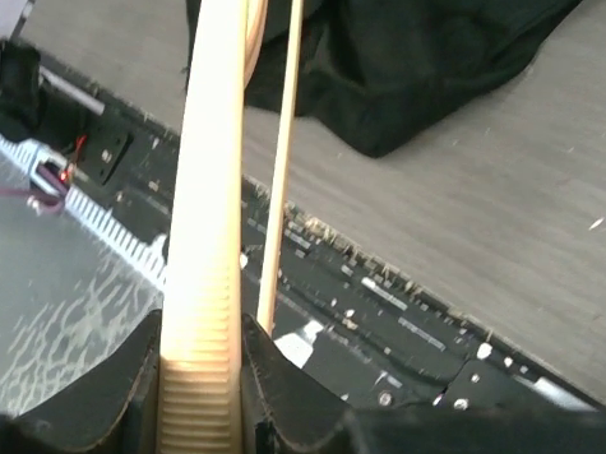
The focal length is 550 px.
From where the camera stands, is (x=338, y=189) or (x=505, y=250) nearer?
(x=505, y=250)

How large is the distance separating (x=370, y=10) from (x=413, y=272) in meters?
0.22

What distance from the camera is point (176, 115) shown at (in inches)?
22.92

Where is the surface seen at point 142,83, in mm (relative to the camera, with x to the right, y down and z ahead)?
(-184, -164, 616)

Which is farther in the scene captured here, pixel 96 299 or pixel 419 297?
pixel 96 299

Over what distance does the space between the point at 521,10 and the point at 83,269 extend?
1.567ft

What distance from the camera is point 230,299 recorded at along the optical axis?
106 millimetres

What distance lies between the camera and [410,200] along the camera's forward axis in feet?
1.49

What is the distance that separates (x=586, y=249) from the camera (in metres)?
0.40

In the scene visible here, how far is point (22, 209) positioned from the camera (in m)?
0.67

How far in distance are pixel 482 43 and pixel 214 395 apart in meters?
0.40

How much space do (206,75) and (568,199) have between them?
1.140 ft

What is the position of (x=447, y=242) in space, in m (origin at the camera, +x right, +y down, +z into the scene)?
(0.105, 0.013, 0.436)

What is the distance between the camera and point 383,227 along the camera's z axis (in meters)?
0.46

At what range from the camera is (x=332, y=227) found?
479 mm

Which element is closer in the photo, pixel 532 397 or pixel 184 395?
pixel 184 395

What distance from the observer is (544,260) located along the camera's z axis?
40.6 centimetres
